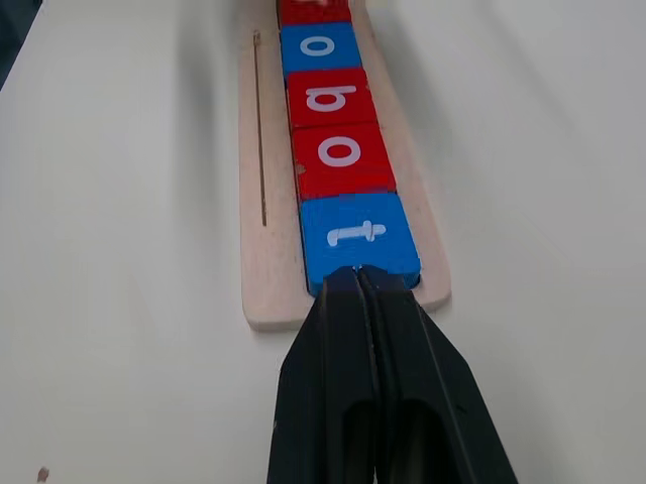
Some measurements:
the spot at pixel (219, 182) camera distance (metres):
0.147
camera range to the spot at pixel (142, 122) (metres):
0.160
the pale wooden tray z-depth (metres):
0.127
